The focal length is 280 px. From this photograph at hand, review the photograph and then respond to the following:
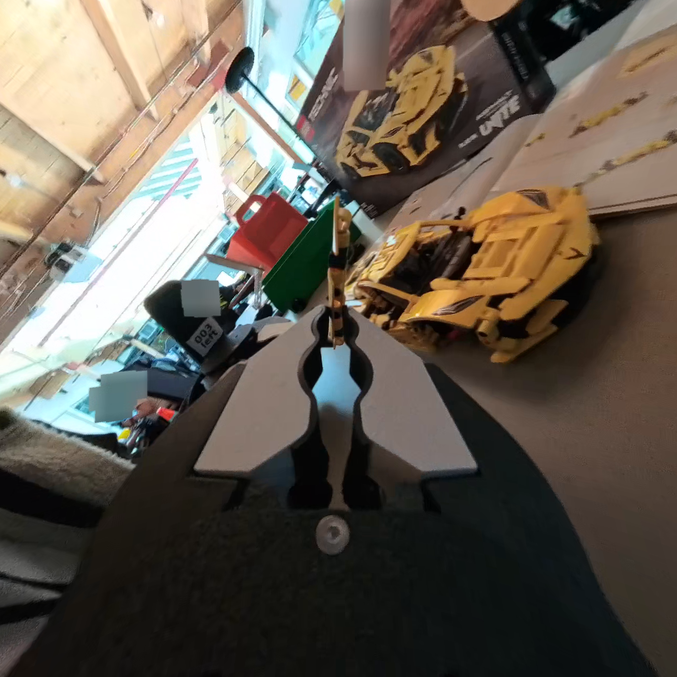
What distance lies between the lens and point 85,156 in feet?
12.90

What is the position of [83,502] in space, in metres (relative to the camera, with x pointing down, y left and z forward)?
(0.170, 0.265, 0.295)

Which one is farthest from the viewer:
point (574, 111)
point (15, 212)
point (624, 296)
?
point (15, 212)

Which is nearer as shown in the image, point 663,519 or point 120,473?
point 663,519

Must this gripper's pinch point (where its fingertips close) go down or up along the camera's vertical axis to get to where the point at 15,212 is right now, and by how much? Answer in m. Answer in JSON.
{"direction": "up", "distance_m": 1.552}

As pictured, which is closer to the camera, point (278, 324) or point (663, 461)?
point (663, 461)

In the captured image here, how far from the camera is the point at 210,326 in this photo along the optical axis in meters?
0.32

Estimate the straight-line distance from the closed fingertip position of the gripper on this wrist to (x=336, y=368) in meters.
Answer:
0.22

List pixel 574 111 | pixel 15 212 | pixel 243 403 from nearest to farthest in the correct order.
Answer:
pixel 243 403 < pixel 574 111 < pixel 15 212

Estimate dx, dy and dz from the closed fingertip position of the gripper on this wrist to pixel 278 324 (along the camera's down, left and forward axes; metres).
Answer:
(0.001, 0.060, 0.136)

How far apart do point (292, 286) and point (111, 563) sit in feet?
2.17

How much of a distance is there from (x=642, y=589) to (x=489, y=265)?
160 mm

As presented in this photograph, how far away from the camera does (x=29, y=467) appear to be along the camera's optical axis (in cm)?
27.6

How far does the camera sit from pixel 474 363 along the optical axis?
7.85 inches

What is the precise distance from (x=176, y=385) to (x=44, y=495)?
108.2cm

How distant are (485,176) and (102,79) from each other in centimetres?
525.8

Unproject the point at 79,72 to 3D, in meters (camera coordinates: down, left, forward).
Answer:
(-2.945, 2.871, 3.144)

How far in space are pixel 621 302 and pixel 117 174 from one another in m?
5.87

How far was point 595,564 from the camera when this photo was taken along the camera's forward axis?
0.10 m

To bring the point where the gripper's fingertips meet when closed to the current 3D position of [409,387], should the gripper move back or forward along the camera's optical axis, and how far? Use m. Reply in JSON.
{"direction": "back", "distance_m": 0.066}

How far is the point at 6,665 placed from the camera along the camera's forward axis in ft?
0.65

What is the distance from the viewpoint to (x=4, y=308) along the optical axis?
3844 mm

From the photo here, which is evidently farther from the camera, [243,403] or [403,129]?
[403,129]

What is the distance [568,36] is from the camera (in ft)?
5.04

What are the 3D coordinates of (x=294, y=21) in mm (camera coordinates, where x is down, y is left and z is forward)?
(-4830, 675, 4330)

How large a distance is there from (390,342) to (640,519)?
108 millimetres

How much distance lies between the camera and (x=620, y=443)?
0.12 meters
